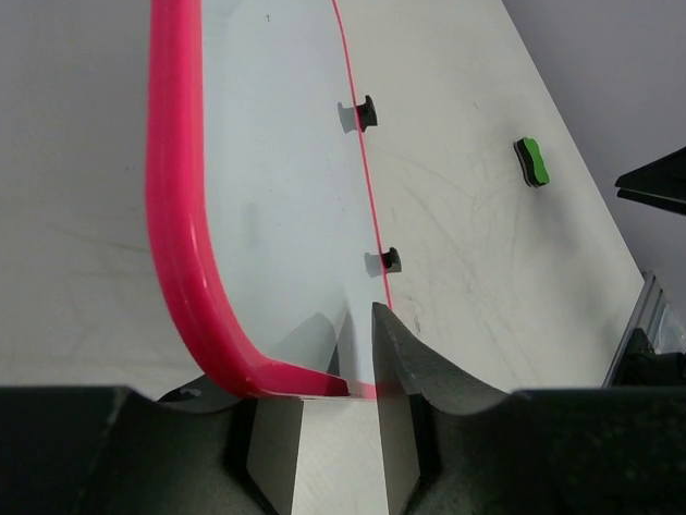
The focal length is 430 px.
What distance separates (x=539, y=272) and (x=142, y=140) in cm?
48.9

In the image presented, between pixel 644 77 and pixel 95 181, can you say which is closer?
pixel 95 181

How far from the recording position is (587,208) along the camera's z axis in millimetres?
724

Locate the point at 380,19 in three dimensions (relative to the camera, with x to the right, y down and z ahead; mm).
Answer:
(44, -280, 503)

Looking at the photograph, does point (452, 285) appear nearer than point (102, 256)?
No

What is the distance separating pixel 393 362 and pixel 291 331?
0.029 meters

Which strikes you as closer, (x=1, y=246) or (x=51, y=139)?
(x=1, y=246)

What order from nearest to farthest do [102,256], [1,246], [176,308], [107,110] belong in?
[176,308], [1,246], [102,256], [107,110]

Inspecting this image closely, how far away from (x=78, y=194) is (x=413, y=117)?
353 mm

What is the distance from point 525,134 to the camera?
2.163ft

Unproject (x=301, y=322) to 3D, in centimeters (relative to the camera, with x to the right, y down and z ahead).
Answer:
(-1.2, 1.9, 12.2)

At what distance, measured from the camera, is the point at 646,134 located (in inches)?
29.99

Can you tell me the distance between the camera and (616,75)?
2.486ft

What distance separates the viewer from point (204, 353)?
7.0 centimetres

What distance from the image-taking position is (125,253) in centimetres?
25.4

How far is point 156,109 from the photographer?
0.254 feet

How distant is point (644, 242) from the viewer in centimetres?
82.3

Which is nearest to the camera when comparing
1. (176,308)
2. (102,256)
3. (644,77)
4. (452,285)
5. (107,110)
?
(176,308)

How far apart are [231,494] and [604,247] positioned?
809 millimetres

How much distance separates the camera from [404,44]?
1.704 feet

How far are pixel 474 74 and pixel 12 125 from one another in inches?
22.06

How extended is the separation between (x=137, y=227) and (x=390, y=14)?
421 millimetres

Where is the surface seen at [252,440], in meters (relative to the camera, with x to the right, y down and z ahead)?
(-0.013, 0.027, 0.062)
